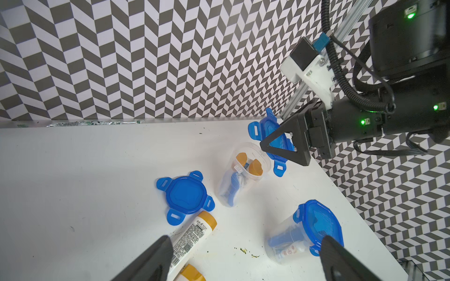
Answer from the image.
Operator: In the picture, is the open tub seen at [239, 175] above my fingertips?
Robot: yes
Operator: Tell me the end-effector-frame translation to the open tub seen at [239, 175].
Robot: right: 0.2 centimeters, down: 8.8 centimeters, forward: 18.7 centimeters
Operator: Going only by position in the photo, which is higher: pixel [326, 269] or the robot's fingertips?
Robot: the robot's fingertips
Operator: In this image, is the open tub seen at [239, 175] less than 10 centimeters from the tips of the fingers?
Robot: no
